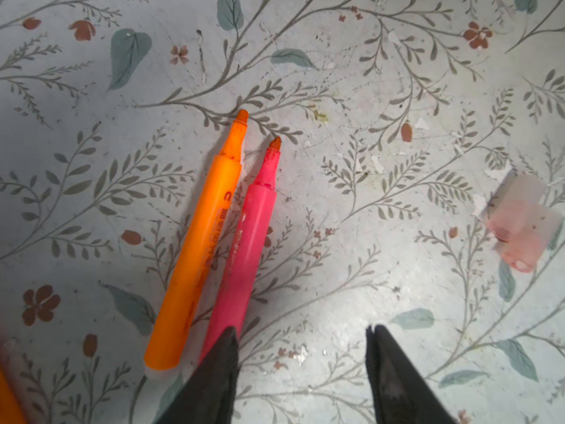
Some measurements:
distance camera to the uncapped pink pen near [250, 252] (centimetres) = 13.5
wrist-cam end effector alignment to the uncapped orange pen near [201, 244] (centimetres; count left and down as positive) = (4.6, -0.5)
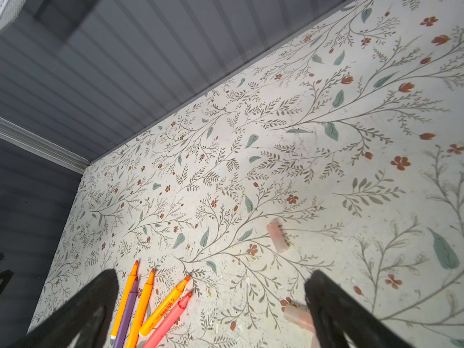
distance camera to the cap near [277, 237] (centimetres) = 26.6
